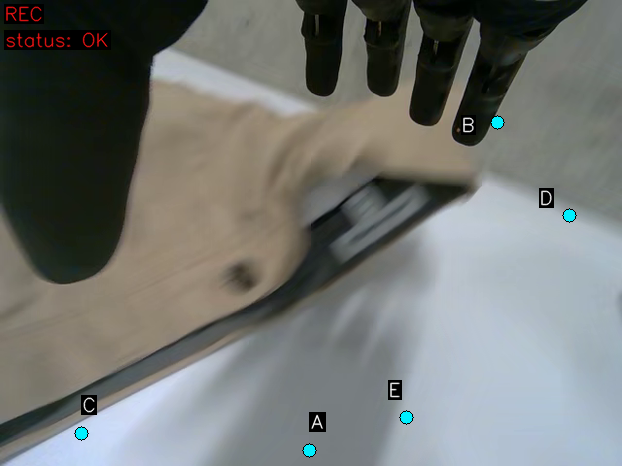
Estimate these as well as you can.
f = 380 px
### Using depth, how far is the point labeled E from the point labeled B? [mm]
Around 537 mm, point to point.

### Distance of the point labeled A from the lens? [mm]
The depth is 187 mm.

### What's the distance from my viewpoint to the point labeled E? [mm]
The point labeled E sits about 215 mm away.

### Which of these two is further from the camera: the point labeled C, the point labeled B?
The point labeled B lies farther out.

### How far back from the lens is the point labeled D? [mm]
The point labeled D sits about 591 mm away.

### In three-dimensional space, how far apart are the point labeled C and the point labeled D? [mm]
The distance is about 671 mm.

